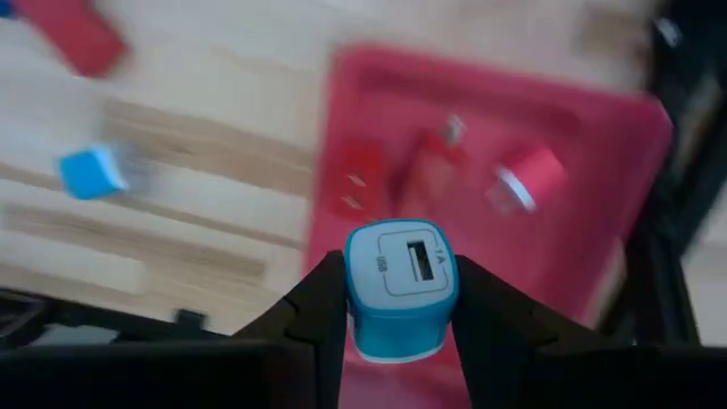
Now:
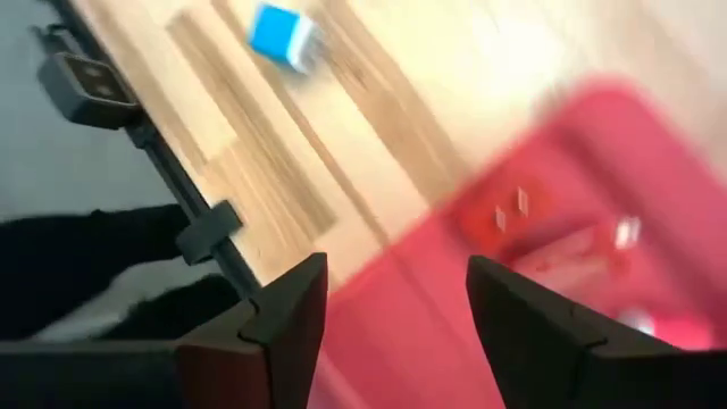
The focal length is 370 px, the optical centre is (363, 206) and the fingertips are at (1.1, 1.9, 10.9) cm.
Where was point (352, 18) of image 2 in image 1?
[138, 108]
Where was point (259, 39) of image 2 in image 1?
[80, 191]
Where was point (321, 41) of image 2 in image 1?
[130, 147]
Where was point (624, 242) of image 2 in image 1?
[458, 136]
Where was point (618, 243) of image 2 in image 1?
[454, 141]
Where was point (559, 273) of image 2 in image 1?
[432, 185]
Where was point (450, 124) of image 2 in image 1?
[279, 132]
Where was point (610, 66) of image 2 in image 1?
out of view
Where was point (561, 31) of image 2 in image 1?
out of view
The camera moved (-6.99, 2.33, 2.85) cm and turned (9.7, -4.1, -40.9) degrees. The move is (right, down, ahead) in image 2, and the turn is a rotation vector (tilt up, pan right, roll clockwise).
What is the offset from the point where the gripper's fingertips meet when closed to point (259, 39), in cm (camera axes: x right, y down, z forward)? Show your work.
Match in image 1: (80, 191)
Lens distortion: small
Corrected for the turn = (80, 191) rotated by (-9.7, 4.1, 40.9) degrees = (178, 88)
Shift in x = 178 − 259 = -81 px
Pixels from centre = 178 − 363 = -185 px
Depth = (focal length × move right − pixels from centre × move ahead) ÷ shift = (370 × (-6.99) − (-185) × 2.85) ÷ (-81) = (-2586.3 − (-527.25)) ÷ (-81) = -2059.05 ÷ (-81) = 25.4 cm
Right of the camera = (x − centre x) × depth ÷ focal length = (259 − 363) × 25.4 ÷ 370 = -7.1 cm
Down from the camera = (y − centre y) × depth ÷ focal length = (39 − 206) × 25.4 ÷ 370 = -11.5 cm
Offset = (right, down, depth) − fingertips = (-7.1, -11.5, 25.4) − (1.1, 1.9, 10.9) = (-8.2, -13.4, 14.5) cm
Would the fingertips close on that exact spot? no
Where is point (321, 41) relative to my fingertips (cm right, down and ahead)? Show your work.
Match in image 1: (130, 147)
Lens distortion: small
Corrected for the turn = (130, 147) rotated by (-9.7, 4.1, 40.9) degrees = (239, 88)
Shift in x = 239 − 321 = -82 px
Pixels from centre = 239 − 363 = -124 px
Depth = (focal length × move right − pixels from centre × move ahead) ÷ shift = (370 × (-6.99) − (-124) × 2.85) ÷ (-82) = (-2586.3 − (-353.4)) ÷ (-82) = -2232.9 ÷ (-82) = 27.2 cm
Right of the camera ≈ -3.2 cm
Down from the camera ≈ -12.3 cm
Offset = (right, down, depth) − fingertips = (-3.2, -12.3, 27.2) − (1.1, 1.9, 10.9) = (-4.3, -14.2, 16.3) cm
Would the fingertips close on that exact spot? no
